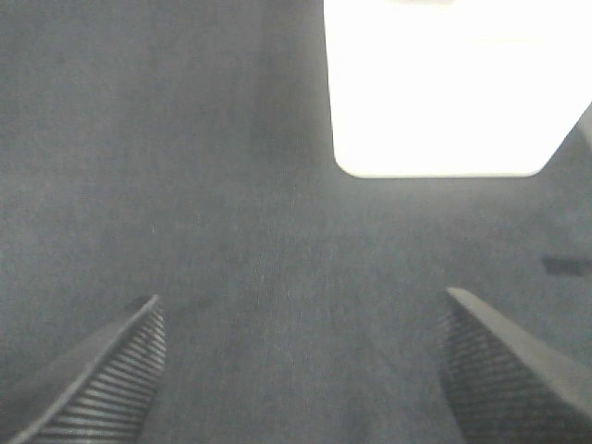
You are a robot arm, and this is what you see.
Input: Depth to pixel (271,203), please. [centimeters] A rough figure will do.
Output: The camera is 45 centimeters from pixel (271,203).
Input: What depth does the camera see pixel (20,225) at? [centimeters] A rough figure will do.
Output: It's 43 centimeters away.
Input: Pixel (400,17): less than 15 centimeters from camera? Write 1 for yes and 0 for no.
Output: 0
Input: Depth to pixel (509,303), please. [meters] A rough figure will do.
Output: The depth is 0.38 meters.
